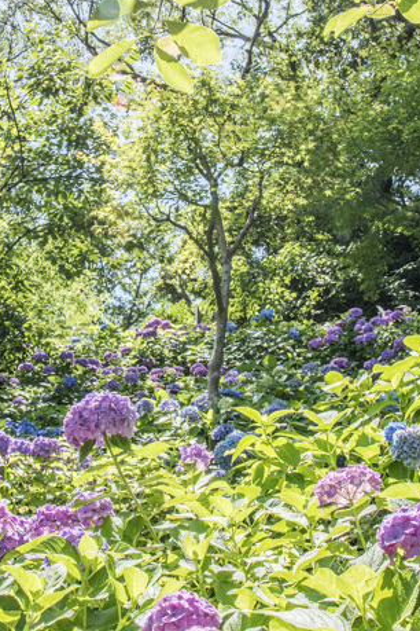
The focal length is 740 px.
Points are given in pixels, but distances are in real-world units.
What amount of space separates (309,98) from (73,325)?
486cm

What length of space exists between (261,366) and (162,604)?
7.26 m

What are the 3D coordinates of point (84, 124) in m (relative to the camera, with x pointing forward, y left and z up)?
(12.62, 2.19, 3.31)

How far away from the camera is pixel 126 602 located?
180 centimetres

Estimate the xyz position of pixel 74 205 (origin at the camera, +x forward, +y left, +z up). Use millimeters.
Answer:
(11373, 2119, 1716)

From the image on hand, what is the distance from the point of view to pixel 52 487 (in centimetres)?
389

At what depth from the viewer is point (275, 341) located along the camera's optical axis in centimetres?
960

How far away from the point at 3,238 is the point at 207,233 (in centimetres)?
285

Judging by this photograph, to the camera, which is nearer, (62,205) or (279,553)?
(279,553)

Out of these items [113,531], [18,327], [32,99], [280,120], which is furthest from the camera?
[32,99]

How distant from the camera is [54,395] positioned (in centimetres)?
856

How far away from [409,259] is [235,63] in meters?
7.50

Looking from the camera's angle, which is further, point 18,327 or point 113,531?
point 18,327

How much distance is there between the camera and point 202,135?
8088 mm

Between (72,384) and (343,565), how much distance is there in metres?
6.47

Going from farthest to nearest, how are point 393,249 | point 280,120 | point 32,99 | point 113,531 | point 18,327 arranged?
1. point 393,249
2. point 32,99
3. point 18,327
4. point 280,120
5. point 113,531

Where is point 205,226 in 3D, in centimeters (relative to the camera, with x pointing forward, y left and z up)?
(870, 8, 105)

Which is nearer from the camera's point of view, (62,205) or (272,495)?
(272,495)

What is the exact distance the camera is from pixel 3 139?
460 inches

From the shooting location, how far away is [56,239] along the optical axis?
11238 mm

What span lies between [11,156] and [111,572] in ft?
35.9

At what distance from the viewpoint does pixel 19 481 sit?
3948mm

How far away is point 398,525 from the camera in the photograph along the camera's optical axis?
64.4 inches
